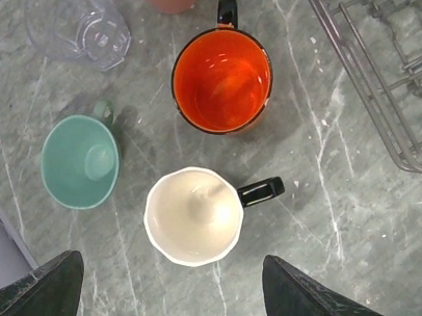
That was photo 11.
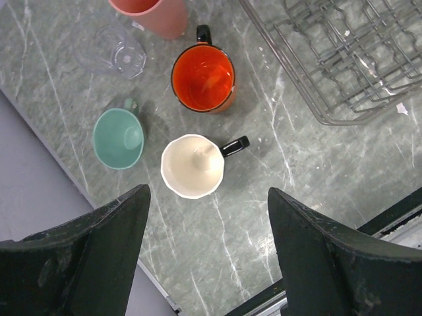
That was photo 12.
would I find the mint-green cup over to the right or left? Left
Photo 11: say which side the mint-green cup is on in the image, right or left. Left
